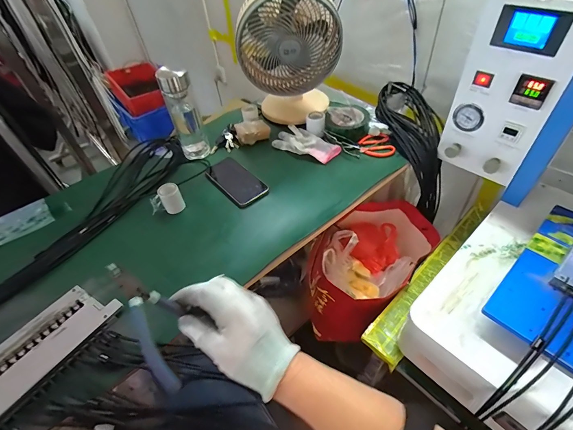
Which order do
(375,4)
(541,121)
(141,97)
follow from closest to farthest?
(541,121) < (375,4) < (141,97)

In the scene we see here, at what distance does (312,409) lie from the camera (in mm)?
270

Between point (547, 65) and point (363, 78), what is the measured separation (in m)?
0.618

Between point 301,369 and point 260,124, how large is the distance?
62.4 cm

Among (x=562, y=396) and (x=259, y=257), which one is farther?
(x=259, y=257)

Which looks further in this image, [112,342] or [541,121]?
[541,121]

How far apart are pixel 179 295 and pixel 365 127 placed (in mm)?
607

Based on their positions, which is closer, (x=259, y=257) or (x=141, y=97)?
(x=259, y=257)

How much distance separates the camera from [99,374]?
0.432 metres

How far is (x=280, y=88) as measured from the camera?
783 mm

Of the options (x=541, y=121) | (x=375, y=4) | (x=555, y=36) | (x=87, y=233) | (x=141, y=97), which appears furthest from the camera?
(x=141, y=97)

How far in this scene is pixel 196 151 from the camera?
76.0cm

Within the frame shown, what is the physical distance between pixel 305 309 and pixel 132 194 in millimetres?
549

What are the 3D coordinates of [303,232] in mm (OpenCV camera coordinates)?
(33, 33, 591)

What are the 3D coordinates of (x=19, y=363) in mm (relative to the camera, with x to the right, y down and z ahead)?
(-379, 210, 434)

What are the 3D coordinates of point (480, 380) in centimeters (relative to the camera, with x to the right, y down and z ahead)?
(28.6, 24.5, 45.6)

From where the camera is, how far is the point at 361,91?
1069 millimetres

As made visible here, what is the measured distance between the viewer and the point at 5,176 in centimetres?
105.1

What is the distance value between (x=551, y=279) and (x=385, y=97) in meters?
0.527

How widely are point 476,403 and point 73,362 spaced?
595 mm

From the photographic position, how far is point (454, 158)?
665 mm

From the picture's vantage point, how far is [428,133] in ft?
2.334

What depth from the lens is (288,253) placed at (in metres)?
0.546
